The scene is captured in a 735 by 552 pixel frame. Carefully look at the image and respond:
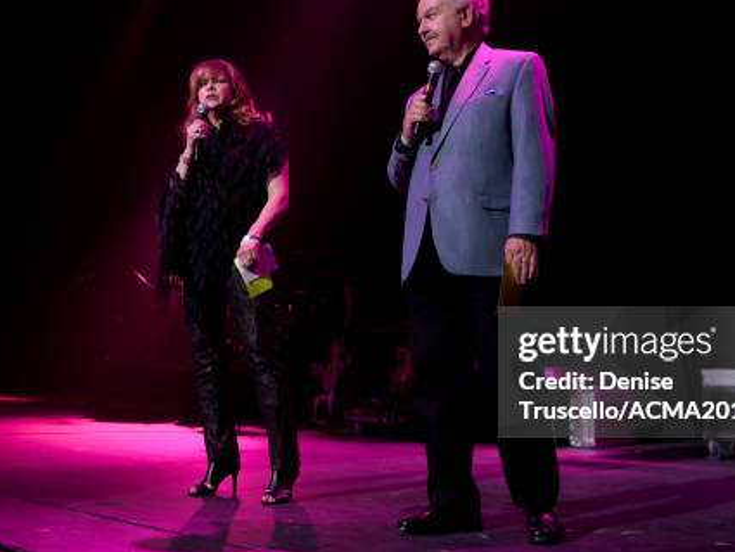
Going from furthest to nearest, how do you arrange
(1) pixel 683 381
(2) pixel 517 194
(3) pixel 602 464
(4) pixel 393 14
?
1. (4) pixel 393 14
2. (1) pixel 683 381
3. (3) pixel 602 464
4. (2) pixel 517 194

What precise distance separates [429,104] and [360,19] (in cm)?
633

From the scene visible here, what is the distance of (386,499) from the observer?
3.39m

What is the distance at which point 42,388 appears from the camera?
11.1 metres

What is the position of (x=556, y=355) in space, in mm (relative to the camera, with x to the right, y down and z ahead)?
(1329, 560, 6803)

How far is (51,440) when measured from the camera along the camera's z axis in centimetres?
541

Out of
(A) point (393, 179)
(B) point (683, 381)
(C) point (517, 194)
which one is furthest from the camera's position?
(B) point (683, 381)

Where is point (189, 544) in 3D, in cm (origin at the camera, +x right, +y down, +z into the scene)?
(-43, 65, 240)

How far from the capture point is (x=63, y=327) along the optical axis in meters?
11.2

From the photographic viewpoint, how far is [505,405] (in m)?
2.64

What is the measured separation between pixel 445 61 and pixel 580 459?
2.98 metres

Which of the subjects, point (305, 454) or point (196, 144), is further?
point (305, 454)

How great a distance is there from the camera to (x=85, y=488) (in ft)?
11.4

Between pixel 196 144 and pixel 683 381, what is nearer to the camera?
pixel 196 144

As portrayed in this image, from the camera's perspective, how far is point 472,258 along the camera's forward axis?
8.58 ft

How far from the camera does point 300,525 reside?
2738 millimetres

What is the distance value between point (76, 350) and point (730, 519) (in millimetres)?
9155

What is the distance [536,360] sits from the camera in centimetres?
650

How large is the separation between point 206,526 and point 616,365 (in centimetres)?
484

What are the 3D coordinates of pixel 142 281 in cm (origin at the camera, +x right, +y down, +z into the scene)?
(-180, 4, 784)

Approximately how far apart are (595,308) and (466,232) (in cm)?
473

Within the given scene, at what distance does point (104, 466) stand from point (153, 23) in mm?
6249
